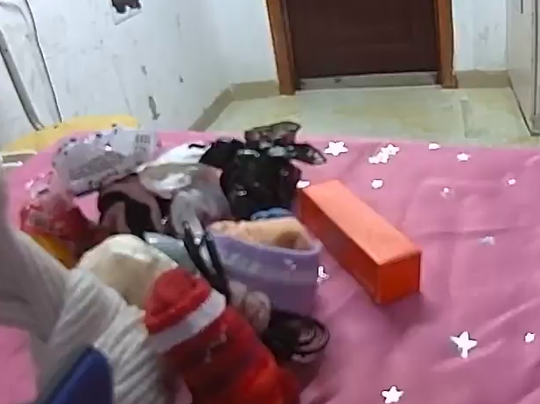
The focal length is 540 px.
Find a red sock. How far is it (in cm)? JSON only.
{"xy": [243, 393], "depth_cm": 16.9}
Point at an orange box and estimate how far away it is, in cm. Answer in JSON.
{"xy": [369, 247], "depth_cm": 25.3}
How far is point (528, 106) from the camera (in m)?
2.115
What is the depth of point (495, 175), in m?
0.338
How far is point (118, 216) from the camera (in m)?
0.291
